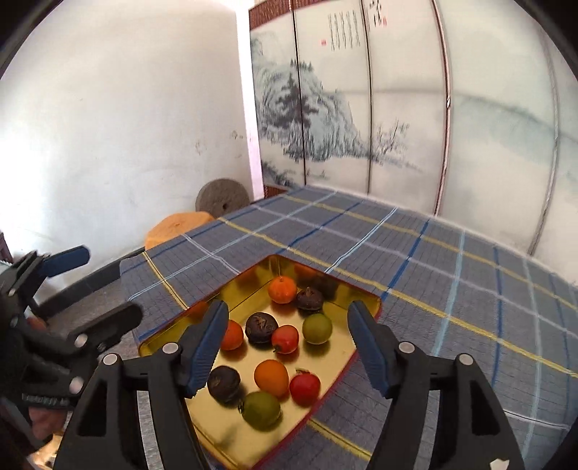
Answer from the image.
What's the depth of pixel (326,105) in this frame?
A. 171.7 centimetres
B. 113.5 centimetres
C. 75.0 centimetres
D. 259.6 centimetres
B

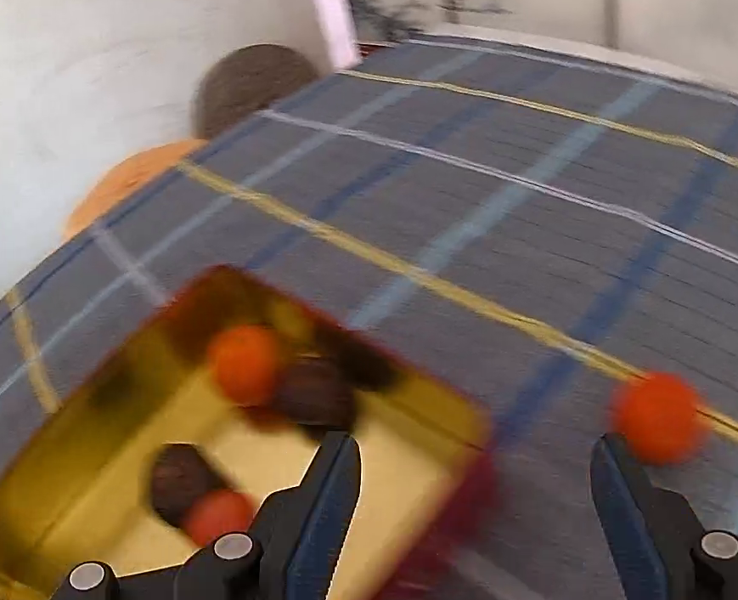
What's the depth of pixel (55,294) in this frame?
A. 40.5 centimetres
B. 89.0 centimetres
A

